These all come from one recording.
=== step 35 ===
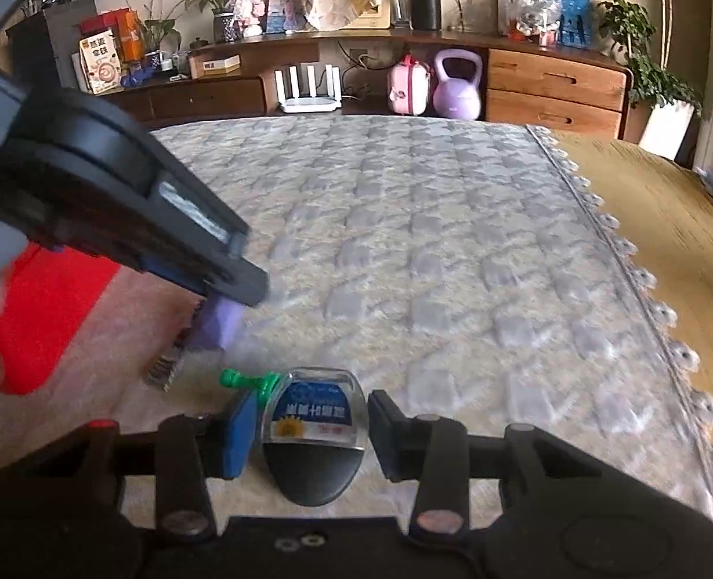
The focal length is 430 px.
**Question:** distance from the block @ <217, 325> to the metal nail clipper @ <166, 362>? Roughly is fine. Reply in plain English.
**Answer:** I get 4 centimeters.

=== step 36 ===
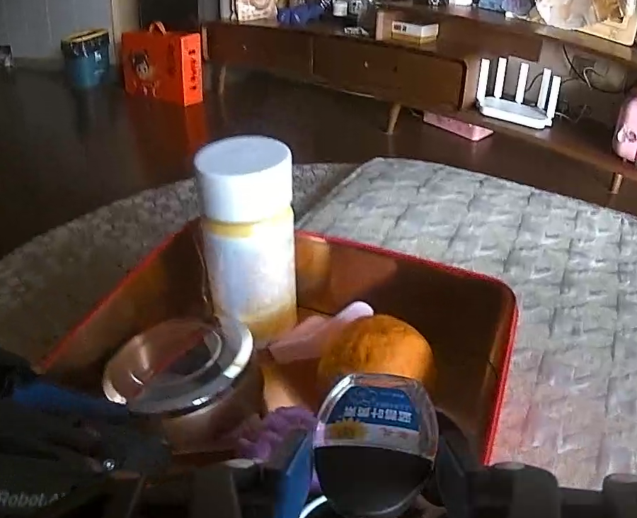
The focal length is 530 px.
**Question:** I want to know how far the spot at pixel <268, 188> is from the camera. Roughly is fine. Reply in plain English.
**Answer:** Around 23 centimeters.

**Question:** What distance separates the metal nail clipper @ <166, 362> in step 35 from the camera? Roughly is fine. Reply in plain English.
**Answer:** Roughly 19 centimeters from the viewpoint.

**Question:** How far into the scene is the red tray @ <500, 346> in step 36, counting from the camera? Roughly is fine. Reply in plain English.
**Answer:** The depth is 22 centimeters.

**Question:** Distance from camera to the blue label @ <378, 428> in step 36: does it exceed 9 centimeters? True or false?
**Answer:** true

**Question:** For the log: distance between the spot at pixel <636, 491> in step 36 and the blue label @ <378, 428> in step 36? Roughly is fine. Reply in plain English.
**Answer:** Estimated: 8 centimeters.

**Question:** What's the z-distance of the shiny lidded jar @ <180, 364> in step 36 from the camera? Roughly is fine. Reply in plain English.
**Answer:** I'd estimate 23 centimeters.

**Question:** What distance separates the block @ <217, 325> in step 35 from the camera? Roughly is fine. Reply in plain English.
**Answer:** Maybe 19 centimeters.

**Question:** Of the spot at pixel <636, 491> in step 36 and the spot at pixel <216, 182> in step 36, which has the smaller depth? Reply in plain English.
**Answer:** It's the spot at pixel <636, 491> in step 36.

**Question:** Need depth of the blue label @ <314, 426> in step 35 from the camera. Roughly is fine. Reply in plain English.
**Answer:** Roughly 13 centimeters.

